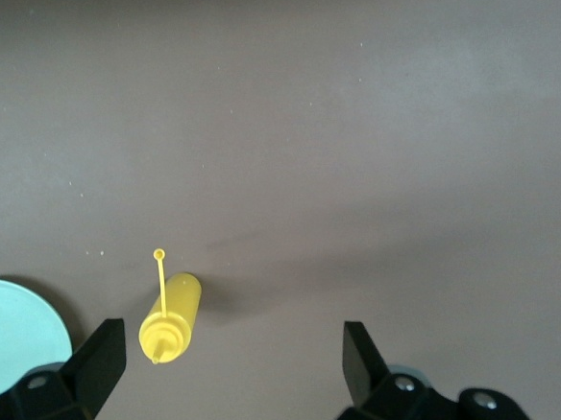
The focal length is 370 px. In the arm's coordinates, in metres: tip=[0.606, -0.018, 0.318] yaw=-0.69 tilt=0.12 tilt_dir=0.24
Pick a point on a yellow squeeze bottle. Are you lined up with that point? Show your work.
Yellow squeeze bottle: pixel (165, 332)
Where the gripper would land: (234, 236)
Gap right in the image ≈ -0.063 m
Gap up in the image ≈ -0.066 m
Image right, in the arm's axes = (cos(yaw), sin(yaw)) = (cos(-0.69), sin(-0.69)) = (0.771, -0.637)
Image up, in the arm's axes = (-sin(yaw), cos(yaw)) = (0.637, 0.771)
Move = gap right × image right + gap up × image up = -0.063 × (0.771, -0.637) + (-0.066) × (0.637, 0.771) = (-0.091, -0.011) m
Target = tip + move = (0.606, -0.018) + (-0.091, -0.011) = (0.515, -0.029) m
Length of the move = √((-0.091)² + (-0.011)²) = 0.092 m
Lined up (within 0.02 m)? 0.092 ≥ 0.02, so no
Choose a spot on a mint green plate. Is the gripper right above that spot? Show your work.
Mint green plate: pixel (9, 332)
Where the gripper would land: (234, 236)
Gap right in the image ≈ -0.282 m
Gap up in the image ≈ -0.114 m
Image right, in the arm's axes = (cos(yaw), sin(yaw)) = (cos(-0.69), sin(-0.69)) = (0.771, -0.637)
Image up, in the arm's axes = (-sin(yaw), cos(yaw)) = (0.637, 0.771)
Move = gap right × image right + gap up × image up = -0.282 × (0.771, -0.637) + (-0.114) × (0.637, 0.771) = (-0.290, 0.092) m
Target = tip + move = (0.606, -0.018) + (-0.290, 0.092) = (0.316, 0.074) m
Length of the move = √((-0.290)² + 0.092²) = 0.304 m
Lined up (within 0.02 m)? 0.304 ≥ 0.02, so no
